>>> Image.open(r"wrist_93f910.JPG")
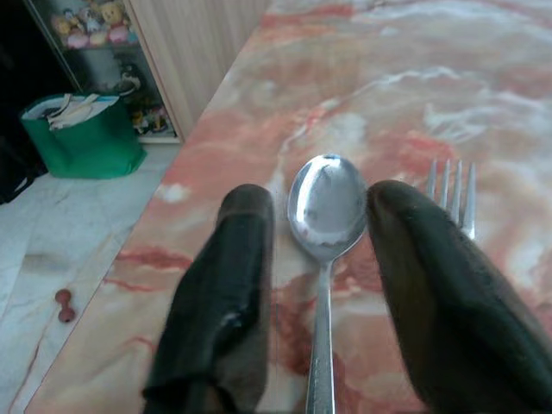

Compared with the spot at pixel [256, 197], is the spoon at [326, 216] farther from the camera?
Yes
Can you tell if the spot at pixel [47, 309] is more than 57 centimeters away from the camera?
Yes
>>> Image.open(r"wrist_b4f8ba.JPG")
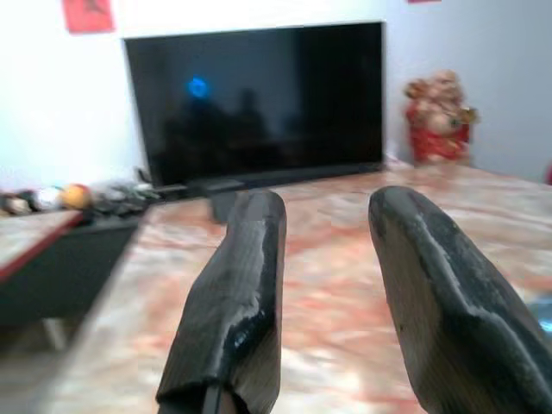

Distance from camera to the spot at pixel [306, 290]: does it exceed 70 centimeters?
No
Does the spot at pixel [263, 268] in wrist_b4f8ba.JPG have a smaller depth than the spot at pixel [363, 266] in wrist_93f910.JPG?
Yes
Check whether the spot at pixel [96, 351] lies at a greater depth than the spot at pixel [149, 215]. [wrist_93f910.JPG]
No
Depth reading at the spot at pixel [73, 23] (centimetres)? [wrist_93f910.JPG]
128.2
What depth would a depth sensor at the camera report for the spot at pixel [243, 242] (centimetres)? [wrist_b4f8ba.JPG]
6.9
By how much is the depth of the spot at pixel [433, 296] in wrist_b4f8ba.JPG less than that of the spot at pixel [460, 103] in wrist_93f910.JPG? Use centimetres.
17.6
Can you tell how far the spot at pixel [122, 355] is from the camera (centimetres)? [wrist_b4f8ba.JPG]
34.5
